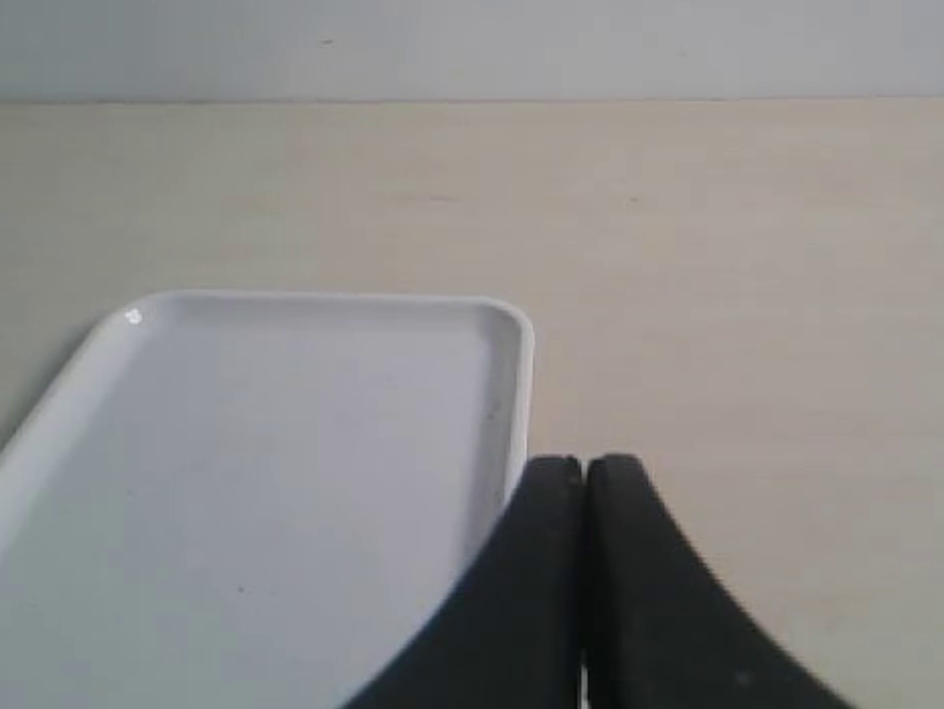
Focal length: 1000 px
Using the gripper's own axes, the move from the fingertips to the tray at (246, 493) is 4.8 inches to the left, 5.6 inches down and 8.7 inches forward.
